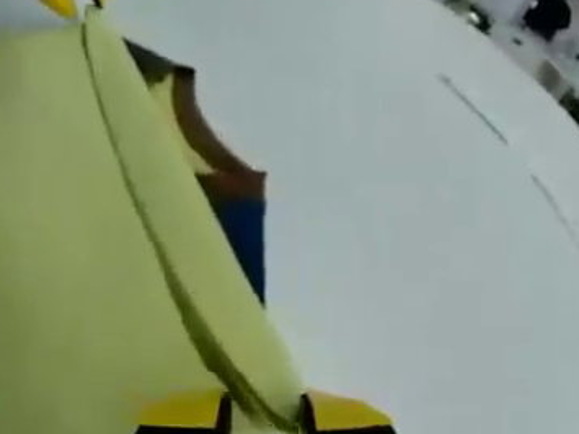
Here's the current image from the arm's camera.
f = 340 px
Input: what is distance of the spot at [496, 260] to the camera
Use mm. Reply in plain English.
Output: The spot at [496, 260] sits about 226mm away.
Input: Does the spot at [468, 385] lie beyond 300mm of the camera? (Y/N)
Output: N.
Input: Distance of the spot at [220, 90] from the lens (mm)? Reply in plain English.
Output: It's roughly 245mm from the lens.
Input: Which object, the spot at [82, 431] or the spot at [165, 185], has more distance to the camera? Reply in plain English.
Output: The spot at [165, 185] is deeper.
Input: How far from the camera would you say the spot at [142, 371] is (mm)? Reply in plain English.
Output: That's 118mm.
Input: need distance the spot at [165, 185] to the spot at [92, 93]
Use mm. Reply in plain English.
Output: Around 113mm, point to point.
